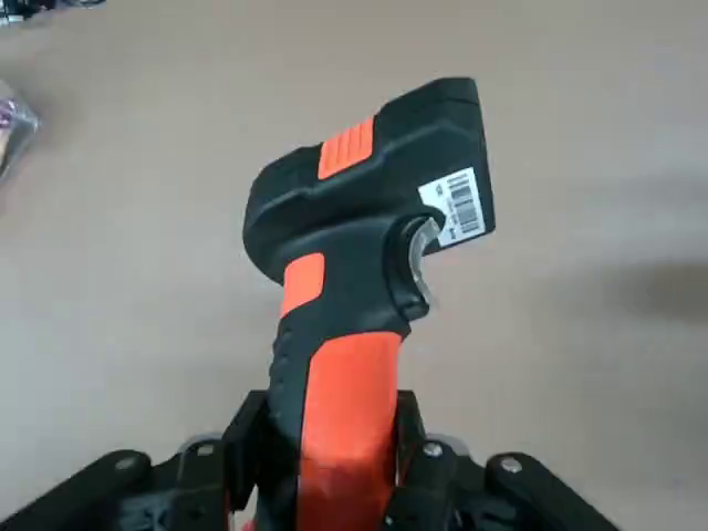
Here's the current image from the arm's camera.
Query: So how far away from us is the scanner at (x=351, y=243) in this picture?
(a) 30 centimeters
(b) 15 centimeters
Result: (b) 15 centimeters
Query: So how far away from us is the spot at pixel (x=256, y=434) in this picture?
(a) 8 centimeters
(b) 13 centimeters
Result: (b) 13 centimeters
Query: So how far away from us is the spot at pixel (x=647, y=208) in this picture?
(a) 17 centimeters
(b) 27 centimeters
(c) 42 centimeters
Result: (c) 42 centimeters
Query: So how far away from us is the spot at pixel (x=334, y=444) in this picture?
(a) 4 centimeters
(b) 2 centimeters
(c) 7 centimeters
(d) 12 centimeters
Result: (d) 12 centimeters
